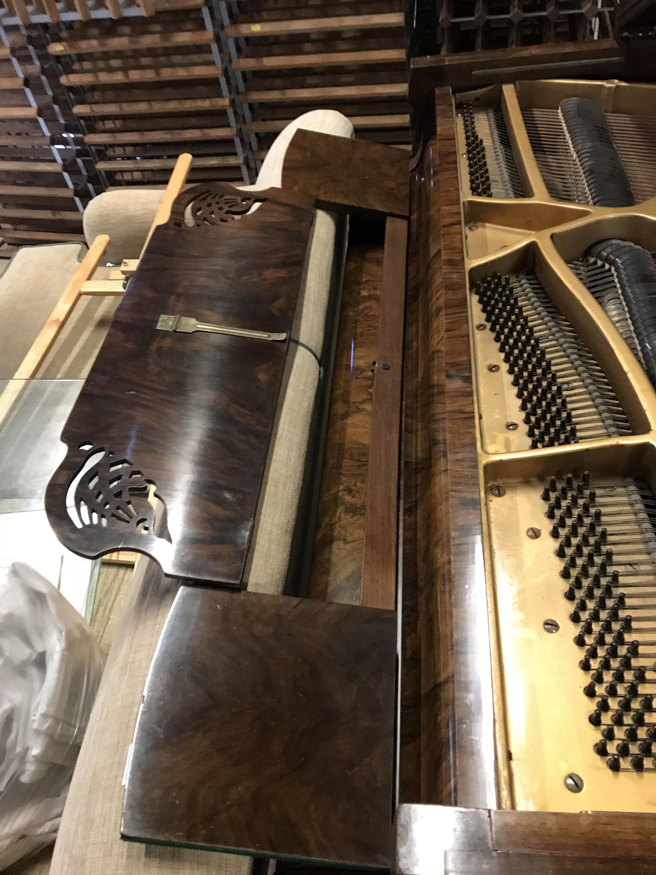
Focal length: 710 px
1. Which is farther away in this picture, the wooden batten at 320,60 or the carved scroll cutout at 111,495?
Ranking the wooden batten at 320,60 and the carved scroll cutout at 111,495 by depth, the farther comes out as the wooden batten.
2. How much deeper does the light wood slat at 317,24 sit in the image than the surface at 631,488?
The camera's distance to the light wood slat at 317,24 is greater than its distance to the surface at 631,488 by 4.9 ft.
3. From where this photo was taken, how far away is the polished wood panel at 442,508?
Looking through the camera, the polished wood panel at 442,508 is about 3.8 ft away.
